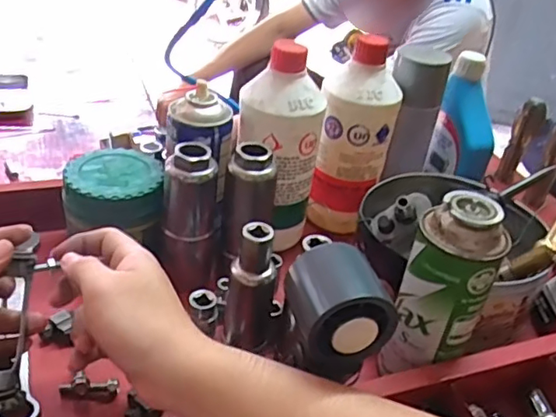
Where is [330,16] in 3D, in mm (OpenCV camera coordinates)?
(138, -503, 1511)

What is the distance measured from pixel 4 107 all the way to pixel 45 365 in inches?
70.43

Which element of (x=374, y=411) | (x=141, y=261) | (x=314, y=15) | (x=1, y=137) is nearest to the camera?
(x=374, y=411)

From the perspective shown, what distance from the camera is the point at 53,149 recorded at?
5.921ft

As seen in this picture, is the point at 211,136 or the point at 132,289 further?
the point at 211,136

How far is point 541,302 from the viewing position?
1.979ft

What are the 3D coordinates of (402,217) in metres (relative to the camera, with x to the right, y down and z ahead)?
(0.107, 0.008, 0.496)

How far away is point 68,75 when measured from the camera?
91.26 inches

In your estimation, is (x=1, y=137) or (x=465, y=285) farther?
(x=1, y=137)

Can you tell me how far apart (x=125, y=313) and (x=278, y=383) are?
102 millimetres

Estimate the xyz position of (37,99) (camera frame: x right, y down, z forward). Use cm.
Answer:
(-88.1, -40.1, 208.1)

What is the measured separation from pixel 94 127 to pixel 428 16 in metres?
1.21

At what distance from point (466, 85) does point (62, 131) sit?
1565 mm

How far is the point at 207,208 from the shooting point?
0.55 m

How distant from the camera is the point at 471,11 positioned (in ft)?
3.96

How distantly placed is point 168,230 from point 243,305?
4.86 inches

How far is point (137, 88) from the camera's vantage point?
2.30m

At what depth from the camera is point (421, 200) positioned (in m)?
0.51

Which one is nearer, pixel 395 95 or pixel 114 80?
pixel 395 95

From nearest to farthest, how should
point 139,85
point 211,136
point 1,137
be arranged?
point 211,136, point 1,137, point 139,85

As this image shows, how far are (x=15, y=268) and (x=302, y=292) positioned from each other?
19.7cm

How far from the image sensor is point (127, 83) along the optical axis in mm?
2332

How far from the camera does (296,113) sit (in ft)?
1.83
